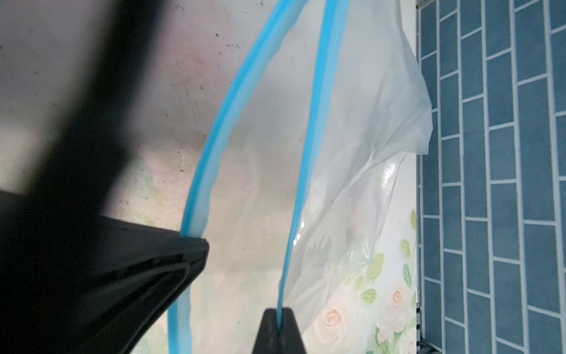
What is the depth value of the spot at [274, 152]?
~0.320 m
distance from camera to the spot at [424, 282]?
~0.528 m
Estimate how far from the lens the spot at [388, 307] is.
~0.418 m
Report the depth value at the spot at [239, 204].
~0.290 m
